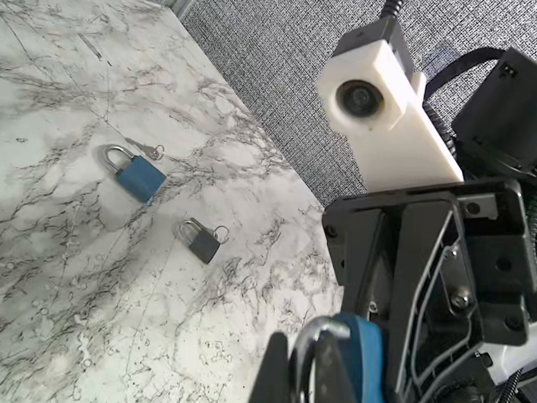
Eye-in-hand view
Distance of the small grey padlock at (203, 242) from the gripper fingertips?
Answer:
Around 0.329m, I'd say.
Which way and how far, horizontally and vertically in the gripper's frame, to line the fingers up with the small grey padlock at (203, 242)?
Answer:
It's 0.103m to the left and 0.180m down.
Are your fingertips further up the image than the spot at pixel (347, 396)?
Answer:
Yes.
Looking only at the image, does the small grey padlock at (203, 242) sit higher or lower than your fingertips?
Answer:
In the image, the small grey padlock at (203, 242) appears higher than the fingertips.
